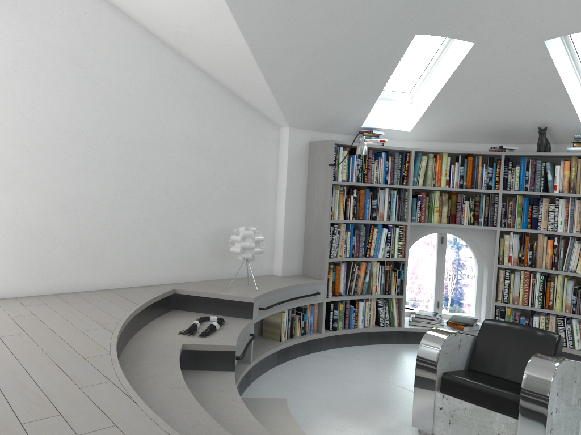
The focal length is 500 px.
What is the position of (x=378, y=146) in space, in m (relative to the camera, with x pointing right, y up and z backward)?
(0.89, 0.57, -5.11)

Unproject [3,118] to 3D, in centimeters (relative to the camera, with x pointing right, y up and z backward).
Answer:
(-197, 57, -344)

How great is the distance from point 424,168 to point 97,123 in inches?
127

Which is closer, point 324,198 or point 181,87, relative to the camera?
point 181,87

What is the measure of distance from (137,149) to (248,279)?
1458 millimetres

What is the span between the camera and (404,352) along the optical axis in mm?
5005

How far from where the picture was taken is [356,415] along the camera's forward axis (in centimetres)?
352

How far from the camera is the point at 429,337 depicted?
11.0 ft

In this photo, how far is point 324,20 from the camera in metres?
3.75

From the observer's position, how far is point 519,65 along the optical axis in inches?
177

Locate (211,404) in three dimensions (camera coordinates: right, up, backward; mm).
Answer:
(-435, -1121, -2782)

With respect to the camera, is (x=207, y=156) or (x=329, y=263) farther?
(x=329, y=263)

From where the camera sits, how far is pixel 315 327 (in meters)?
4.90

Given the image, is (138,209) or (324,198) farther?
(324,198)

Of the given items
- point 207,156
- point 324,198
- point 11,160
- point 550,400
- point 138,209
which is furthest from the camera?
point 324,198

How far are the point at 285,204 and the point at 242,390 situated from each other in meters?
1.85

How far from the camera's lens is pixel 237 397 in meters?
2.90

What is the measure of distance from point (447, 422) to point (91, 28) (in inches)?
147

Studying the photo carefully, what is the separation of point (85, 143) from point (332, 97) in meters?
2.21

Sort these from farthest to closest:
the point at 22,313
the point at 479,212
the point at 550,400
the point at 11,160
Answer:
the point at 479,212 > the point at 11,160 > the point at 22,313 > the point at 550,400

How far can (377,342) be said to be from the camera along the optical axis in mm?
5201

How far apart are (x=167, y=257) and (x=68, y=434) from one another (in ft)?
8.65

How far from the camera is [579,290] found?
4832 mm
